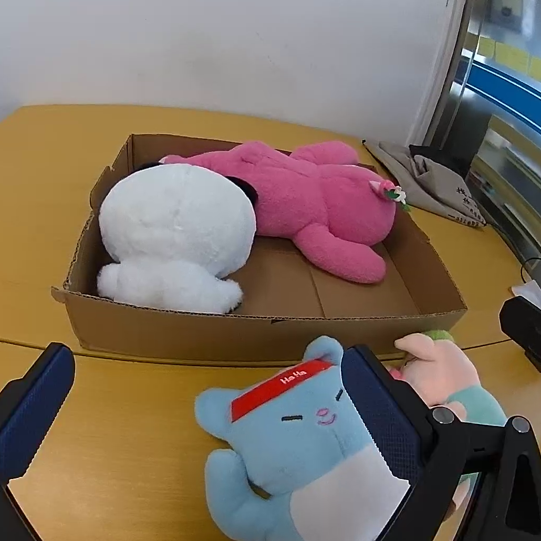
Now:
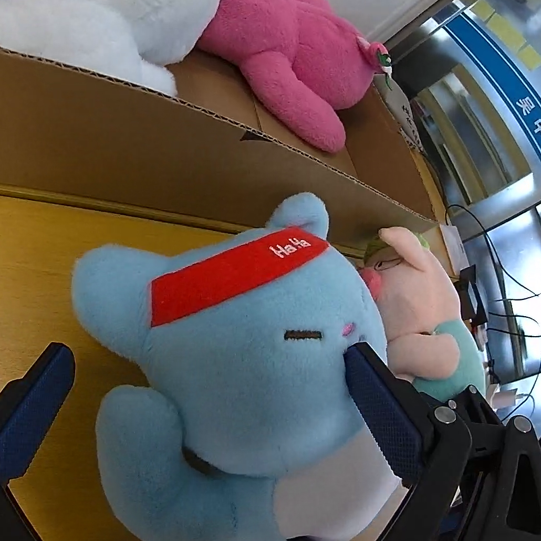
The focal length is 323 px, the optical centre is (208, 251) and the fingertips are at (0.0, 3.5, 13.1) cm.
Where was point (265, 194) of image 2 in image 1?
[304, 341]
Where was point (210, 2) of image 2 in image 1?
[246, 234]
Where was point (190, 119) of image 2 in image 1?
[242, 323]
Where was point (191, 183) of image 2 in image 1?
[256, 345]
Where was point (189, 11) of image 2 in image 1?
[235, 245]
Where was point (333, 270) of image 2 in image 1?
[317, 384]
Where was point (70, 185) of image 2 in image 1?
[190, 356]
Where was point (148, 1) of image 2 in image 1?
[209, 253]
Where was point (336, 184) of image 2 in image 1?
[345, 326]
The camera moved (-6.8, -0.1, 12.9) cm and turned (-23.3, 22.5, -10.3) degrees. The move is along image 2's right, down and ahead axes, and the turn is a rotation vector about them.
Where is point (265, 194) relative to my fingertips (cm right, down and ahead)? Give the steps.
Same point in image 1: (304, 341)
Lens distortion: small
Corrected for the turn = (304, 341) rotated by (23.3, -22.5, 10.3) degrees = (168, 209)
Disparity in x = 168 - 265 = -97 px
Pixels from centre = 168 - 208 = -40 px
Depth = (focal length * move right - pixels from centre * move ahead) / disparity = (323 * (-6.8) - (-40) * 12.9) / (-97) = (-2196.4 - (-516)) / (-97) = -1680.4 / (-97) = 17.3 cm
Right of the camera = (x - centre x) * depth / focal length = (265 - 208) * 17.3 / 323 = 3.1 cm
Down from the camera = (y - centre y) * depth / focal length = (194 - 251) * 17.3 / 323 = -3.1 cm
Offset = (right, down, depth) - fingertips = (3.1, -3.1, 17.3) - (0.0, 3.5, 13.1) = (3.1, -6.6, 4.2) cm
Between the fingers? no
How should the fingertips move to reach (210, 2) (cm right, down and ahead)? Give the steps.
Same point in image 1: (246, 234)
Lens distortion: large, but it mostly cancels out here
Corrected for the turn = (246, 234) rotated by (23.3, -22.5, 10.3) degrees = (129, 83)
Disparity in x = 129 - 210 = -81 px
Pixels from centre = 129 - 208 = -79 px
Depth = (focal length * move right - pixels from centre * move ahead) / disparity = (323 * (-6.8) - (-79) * 12.9) / (-81) = (-2196.4 - (-1019.1)) / (-81) = -1177.3 / (-81) = 14.5 cm
Right of the camera: about 0.1 cm
Down from the camera: about -14.3 cm
Offset = (right, down, depth) - fingertips = (0.1, -14.3, 14.5) - (0.0, 3.5, 13.1) = (0.1, -17.8, 1.4) cm
Between the fingers? no
